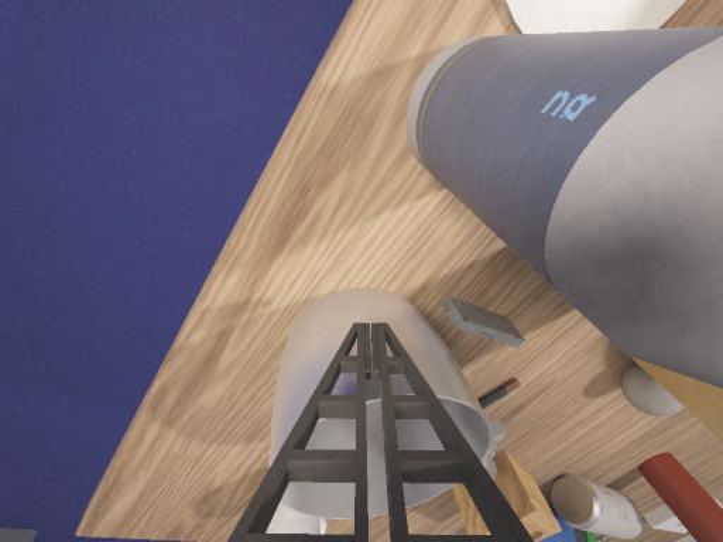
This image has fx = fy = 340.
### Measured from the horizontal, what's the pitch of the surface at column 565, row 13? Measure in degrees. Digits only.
0

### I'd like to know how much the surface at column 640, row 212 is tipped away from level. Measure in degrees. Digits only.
88

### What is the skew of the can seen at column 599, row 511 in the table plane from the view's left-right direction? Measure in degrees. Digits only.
40

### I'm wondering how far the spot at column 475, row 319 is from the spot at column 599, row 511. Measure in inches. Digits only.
13

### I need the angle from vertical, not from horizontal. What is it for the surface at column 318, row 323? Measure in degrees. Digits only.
8

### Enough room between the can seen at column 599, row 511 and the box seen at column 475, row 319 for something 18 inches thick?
no

